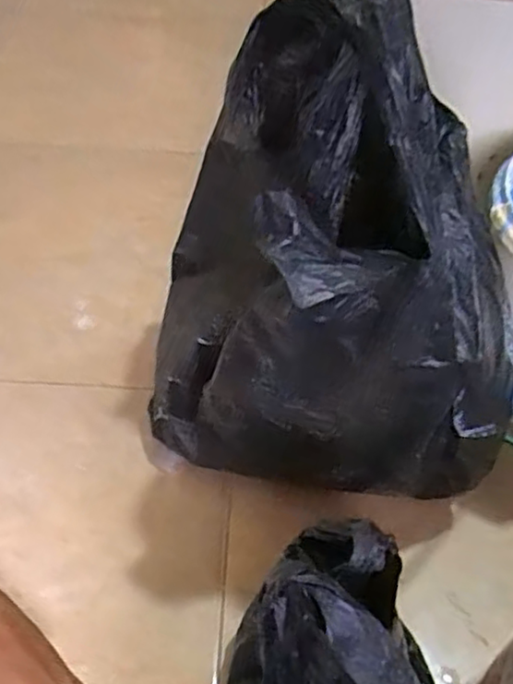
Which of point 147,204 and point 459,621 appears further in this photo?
point 147,204

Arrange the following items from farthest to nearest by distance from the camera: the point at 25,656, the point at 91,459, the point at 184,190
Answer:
the point at 184,190, the point at 91,459, the point at 25,656

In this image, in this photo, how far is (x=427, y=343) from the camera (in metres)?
0.39

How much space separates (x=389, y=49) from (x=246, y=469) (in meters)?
0.32

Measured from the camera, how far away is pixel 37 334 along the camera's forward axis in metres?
0.68

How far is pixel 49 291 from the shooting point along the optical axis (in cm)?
73.1

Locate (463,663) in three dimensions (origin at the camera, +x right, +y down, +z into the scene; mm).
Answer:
(144, 223, 460)

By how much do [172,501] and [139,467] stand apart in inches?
1.73

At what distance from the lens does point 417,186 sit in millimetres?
345

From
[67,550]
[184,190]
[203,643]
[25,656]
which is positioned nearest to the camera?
[25,656]

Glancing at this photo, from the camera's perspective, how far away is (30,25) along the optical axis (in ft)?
4.19

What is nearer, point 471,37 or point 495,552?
point 495,552

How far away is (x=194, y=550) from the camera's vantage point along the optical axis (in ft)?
1.67

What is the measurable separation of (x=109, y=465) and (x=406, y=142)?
1.204 feet

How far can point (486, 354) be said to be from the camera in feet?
1.36

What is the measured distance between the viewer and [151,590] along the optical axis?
1.606ft

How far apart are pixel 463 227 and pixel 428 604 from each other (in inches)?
10.96

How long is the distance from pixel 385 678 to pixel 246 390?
0.19m

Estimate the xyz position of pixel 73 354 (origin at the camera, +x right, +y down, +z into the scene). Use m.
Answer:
(-0.179, 0.012, 0.660)

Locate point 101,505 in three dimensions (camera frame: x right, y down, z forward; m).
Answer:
(-0.125, 0.132, 0.540)

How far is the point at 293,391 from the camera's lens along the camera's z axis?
0.41 m

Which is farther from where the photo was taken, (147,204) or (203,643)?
(147,204)

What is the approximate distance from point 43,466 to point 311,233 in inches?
13.05
